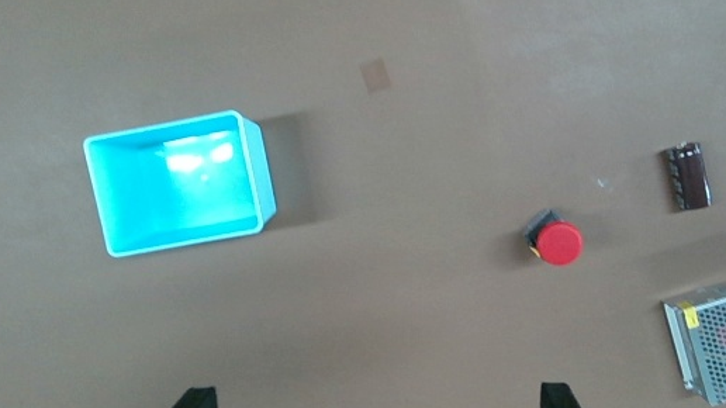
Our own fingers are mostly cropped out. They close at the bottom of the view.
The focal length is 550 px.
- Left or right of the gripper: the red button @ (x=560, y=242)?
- Should be right.
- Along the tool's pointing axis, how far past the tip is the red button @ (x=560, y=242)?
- 30.3cm from the fingertips.
